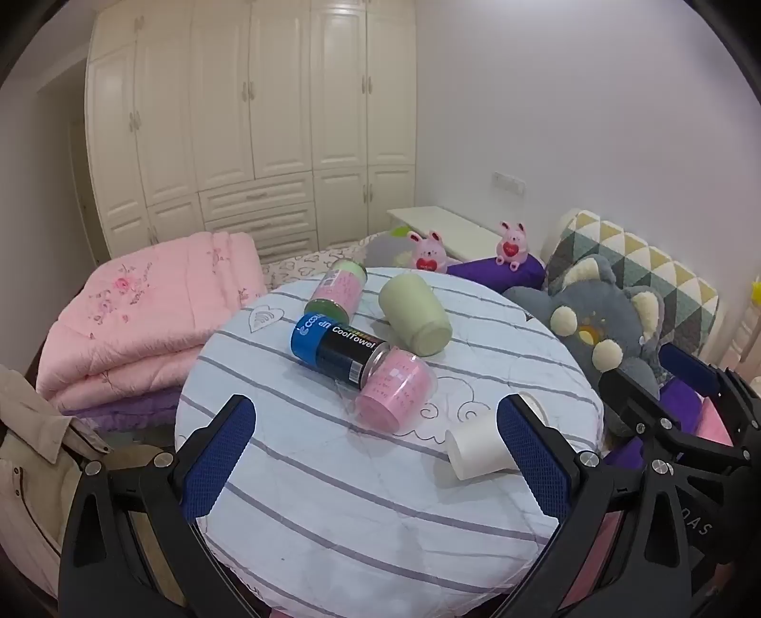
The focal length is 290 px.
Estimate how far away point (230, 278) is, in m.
1.01
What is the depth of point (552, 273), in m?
0.92
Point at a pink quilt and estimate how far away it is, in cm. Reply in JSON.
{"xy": [142, 313], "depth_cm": 71.5}
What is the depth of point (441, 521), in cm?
20.5
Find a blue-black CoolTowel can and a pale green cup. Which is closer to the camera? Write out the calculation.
Blue-black CoolTowel can: at (338, 349), depth ≈ 32.3 cm
Pale green cup: at (416, 313), depth ≈ 37.2 cm
Depths: 32.3 < 37.2
Answer: blue-black CoolTowel can
